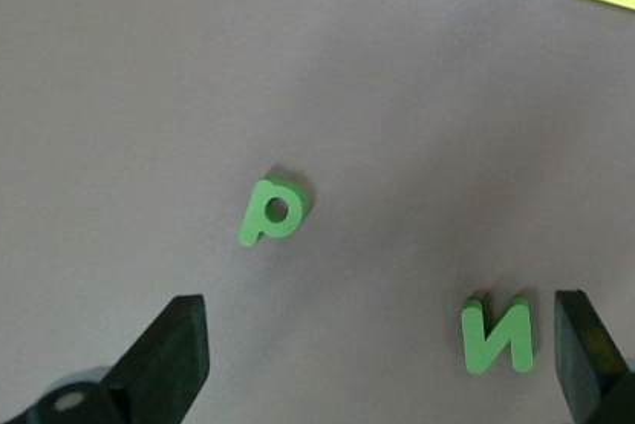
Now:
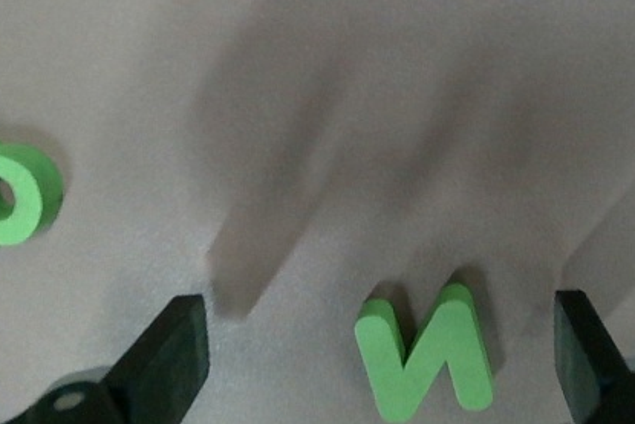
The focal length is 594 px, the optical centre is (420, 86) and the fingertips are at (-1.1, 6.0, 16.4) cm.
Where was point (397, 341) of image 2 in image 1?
[483, 324]
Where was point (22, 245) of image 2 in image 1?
[284, 238]
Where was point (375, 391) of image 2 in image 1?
[466, 352]
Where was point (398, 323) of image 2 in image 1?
[484, 315]
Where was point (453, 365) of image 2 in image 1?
[513, 343]
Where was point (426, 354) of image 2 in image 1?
[499, 334]
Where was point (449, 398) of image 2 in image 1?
[508, 363]
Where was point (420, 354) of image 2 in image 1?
[495, 334]
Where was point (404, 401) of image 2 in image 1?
[482, 361]
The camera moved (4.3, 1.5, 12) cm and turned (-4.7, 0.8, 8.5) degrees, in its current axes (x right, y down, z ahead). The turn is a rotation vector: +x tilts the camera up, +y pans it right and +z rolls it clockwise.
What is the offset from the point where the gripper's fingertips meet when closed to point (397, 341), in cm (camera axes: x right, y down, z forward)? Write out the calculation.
In image 1: (483, 324)
Lens distortion: small
With the camera's turn undone = (483, 324) rotated by (4.7, -0.8, -8.5) degrees = (503, 258)
Disparity in x = 503 - 397 = 106 px
Pixels from centre = 503 - 420 = 83 px
Depth = (focal length * move right - pixels from centre * move ahead) / disparity = (594 * 4.3 - 83 * 12) / 106 = (2554.2 - 996) / 106 = 1558.2 / 106 = 14.7 cm
Right of the camera = (x - centre x) * depth / focal length = (397 - 420) * 14.7 / 594 = -0.6 cm
Down from the camera = (y - centre y) * depth / focal length = (341 - 86) * 14.7 / 594 = 6.3 cm
Offset = (right, down, depth) - fingertips = (-0.6, 6.3, 14.7) - (-1.1, 6.0, 16.4) = (0.5, 0.3, -1.7) cm
If I closed now, would that point be between the fingertips? yes
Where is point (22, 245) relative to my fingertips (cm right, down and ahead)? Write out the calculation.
In image 1: (284, 238)
Lens distortion: small
With the camera's turn undone = (284, 238) rotated by (4.7, -0.8, -8.5) degrees = (298, 206)
Disparity in x = 298 - 22 = 276 px
Pixels from centre = 298 - 420 = -122 px
Depth = (focal length * move right - pixels from centre * move ahead) / disparity = (594 * 4.3 - (-122) * 12) / 276 = (2554.2 - (-1464)) / 276 = 4018.2 / 276 = 14.6 cm
Right of the camera ≈ -10.0 cm
Down from the camera ≈ 3.9 cm
Offset = (right, down, depth) - fingertips = (-10.0, 3.9, 14.6) - (-1.1, 6.0, 16.4) = (-8.9, -2.1, -1.8) cm
If I closed now, would that point be between the fingertips? no
